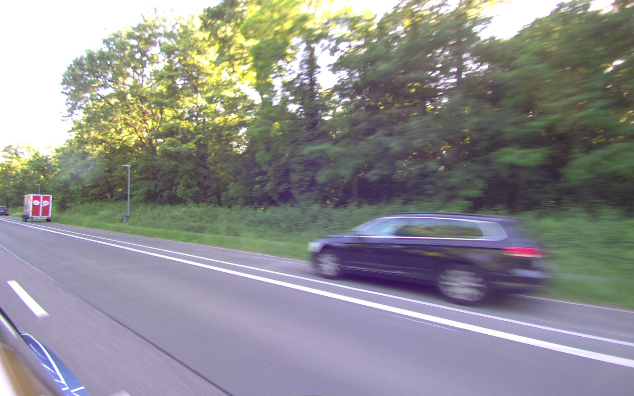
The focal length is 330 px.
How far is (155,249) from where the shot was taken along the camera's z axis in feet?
38.6

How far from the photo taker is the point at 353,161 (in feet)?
55.1

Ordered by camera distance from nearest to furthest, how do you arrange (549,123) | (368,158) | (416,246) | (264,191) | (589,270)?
(416,246), (589,270), (549,123), (368,158), (264,191)

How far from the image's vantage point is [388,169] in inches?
610

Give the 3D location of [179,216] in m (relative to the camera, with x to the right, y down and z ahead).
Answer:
(-10.01, 1.46, 24.83)

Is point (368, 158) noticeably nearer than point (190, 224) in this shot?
Yes

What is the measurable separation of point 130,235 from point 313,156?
36.1ft

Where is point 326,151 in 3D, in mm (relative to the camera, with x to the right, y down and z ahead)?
(712, -2265, 16783)

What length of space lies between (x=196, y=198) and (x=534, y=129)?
28.6m

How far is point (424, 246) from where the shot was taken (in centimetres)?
563

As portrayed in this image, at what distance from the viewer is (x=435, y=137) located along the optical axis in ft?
44.1

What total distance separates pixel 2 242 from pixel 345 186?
3056cm

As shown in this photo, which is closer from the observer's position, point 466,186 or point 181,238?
point 466,186

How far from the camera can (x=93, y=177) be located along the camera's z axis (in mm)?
41180

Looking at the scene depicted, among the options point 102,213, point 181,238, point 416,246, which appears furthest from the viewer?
point 102,213

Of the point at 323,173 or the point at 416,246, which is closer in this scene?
the point at 416,246

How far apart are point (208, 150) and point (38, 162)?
2564 inches

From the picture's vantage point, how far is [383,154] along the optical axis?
16075mm

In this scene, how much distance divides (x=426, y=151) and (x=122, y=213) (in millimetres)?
30462

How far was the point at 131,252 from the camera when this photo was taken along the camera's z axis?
10.7 metres

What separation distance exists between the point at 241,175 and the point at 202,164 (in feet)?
20.7

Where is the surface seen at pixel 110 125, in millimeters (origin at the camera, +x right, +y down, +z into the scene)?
(-21246, -7328, 34673)

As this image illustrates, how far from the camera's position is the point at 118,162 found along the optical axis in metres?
43.1
